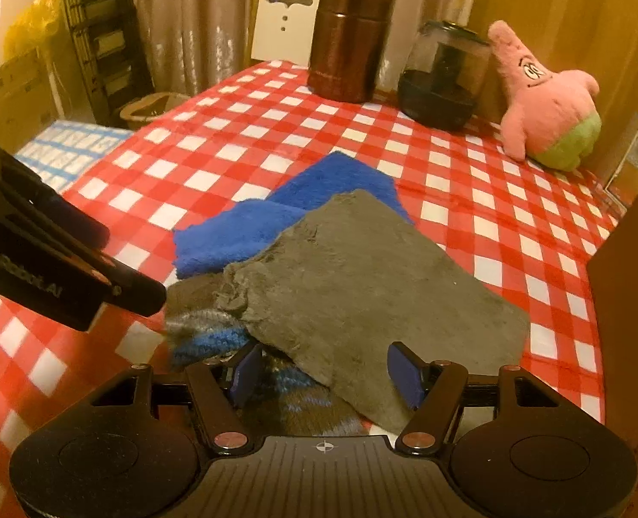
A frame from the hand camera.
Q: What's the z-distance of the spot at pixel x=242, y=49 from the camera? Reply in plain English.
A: I'd say 52 inches.
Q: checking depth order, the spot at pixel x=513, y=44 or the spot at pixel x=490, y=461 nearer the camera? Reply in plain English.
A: The spot at pixel x=490, y=461, it seems.
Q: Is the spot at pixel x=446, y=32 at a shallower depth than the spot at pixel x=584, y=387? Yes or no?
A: No
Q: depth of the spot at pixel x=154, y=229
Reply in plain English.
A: 9 inches or so.
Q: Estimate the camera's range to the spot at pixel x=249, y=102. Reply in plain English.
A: I'd estimate 16 inches.
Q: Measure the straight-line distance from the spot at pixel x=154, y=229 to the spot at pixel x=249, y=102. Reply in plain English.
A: Just about 10 inches.
